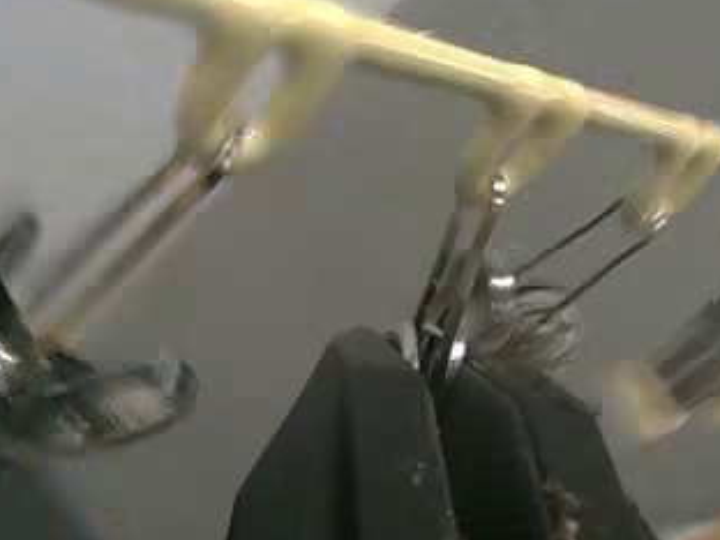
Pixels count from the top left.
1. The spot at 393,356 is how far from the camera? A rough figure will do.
3 inches
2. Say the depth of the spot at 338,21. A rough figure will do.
5 inches
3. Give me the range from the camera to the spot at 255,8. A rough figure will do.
4 inches
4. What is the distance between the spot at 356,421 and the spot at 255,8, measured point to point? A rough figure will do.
2 inches
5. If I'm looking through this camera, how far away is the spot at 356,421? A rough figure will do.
3 inches
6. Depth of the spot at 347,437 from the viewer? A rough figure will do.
3 inches
